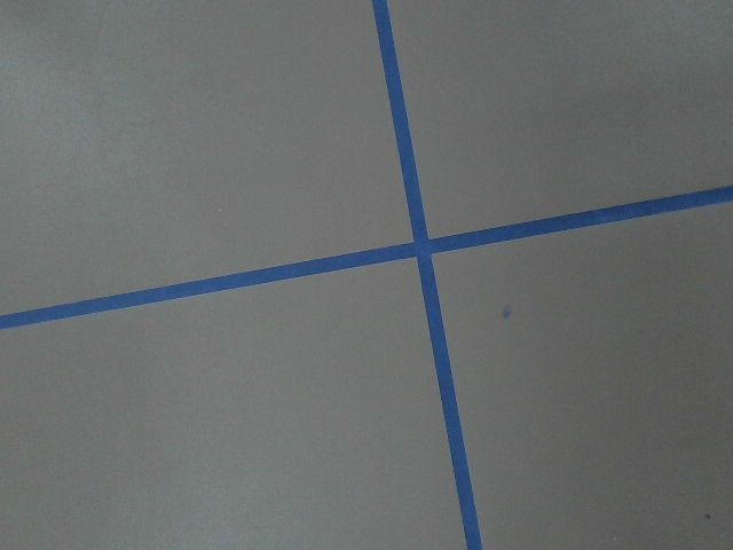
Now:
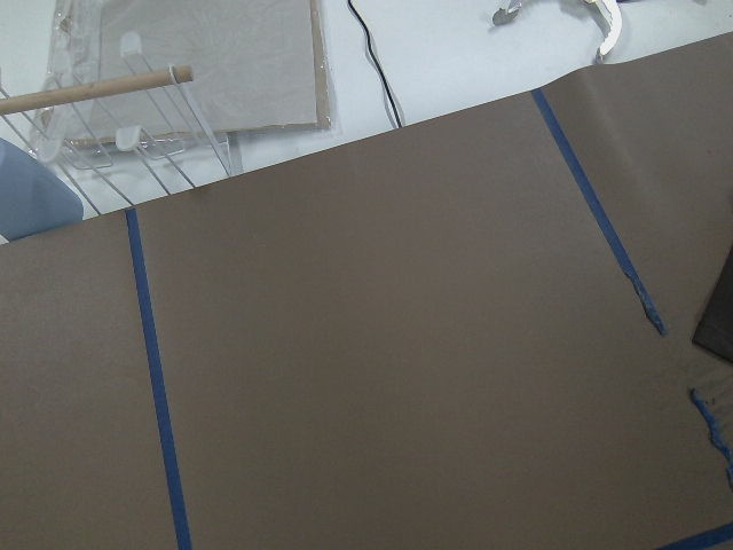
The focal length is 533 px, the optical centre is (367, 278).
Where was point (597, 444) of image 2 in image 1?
out of view
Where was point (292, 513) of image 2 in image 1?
[514, 79]
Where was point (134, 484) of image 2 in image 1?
[337, 34]
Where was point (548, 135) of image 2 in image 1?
out of view
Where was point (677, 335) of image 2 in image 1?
out of view
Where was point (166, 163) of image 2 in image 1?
out of view
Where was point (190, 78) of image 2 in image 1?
out of view
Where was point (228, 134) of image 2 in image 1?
out of view
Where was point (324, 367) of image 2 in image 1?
out of view
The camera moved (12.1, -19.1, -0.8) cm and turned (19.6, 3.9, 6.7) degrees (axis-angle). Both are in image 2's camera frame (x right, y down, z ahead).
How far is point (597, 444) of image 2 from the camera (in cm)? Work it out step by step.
Same point in image 1: out of view, so can't triangulate
Depth by eye ~ 40.5 cm
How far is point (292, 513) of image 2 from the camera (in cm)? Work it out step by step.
Same point in image 1: (514, 79)
Lens distortion: small
With the camera's turn undone = (514, 79) rotated by (-19.6, -3.9, -6.7) degrees = (455, 259)
Shift in y = 259 - 513 = -254 px
Pixels from centre = 259 - 278 = -19 px
Depth = (focal length * move down - pixels from centre * move ahead) / shift = (533 * (-19.1) - (-19) * (-0.8)) / (-254) = (-10180.3 - 15.2) / (-254) = -10195.5 / (-254) = 40.1 cm
